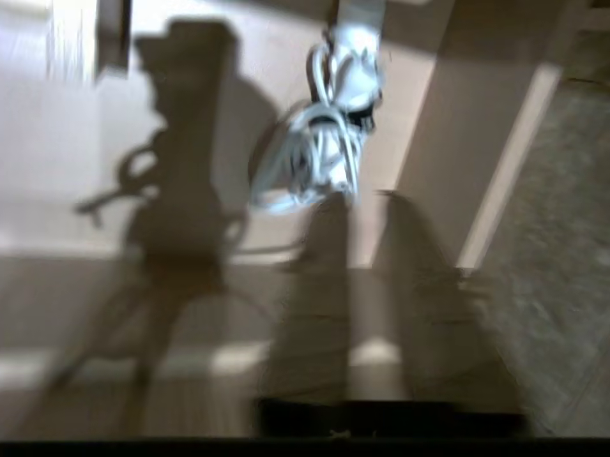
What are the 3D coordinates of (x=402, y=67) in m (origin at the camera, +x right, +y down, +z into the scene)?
(0.086, -0.143, 0.364)

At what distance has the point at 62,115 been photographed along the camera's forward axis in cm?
31.3

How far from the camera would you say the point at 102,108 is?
1.047 ft

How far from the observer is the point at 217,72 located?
0.331 metres

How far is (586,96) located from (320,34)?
9.25 inches

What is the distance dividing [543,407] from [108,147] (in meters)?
0.437

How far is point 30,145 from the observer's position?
0.315 metres

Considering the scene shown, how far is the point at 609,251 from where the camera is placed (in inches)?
12.58

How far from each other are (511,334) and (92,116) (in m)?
0.422

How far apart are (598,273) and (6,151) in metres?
0.464

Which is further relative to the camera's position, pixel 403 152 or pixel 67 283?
pixel 403 152

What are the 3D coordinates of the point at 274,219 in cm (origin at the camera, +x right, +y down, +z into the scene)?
(-2.8, -0.8, 37.3)

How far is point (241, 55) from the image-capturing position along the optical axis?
12.98 inches

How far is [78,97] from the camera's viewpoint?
31.2 cm

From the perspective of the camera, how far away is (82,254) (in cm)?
32.0

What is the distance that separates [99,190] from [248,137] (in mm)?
123

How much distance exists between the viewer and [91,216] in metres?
0.325

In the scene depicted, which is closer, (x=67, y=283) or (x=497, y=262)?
(x=67, y=283)

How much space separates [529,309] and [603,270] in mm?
83

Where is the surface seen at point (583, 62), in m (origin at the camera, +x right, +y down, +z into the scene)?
(0.244, -0.146, 0.349)
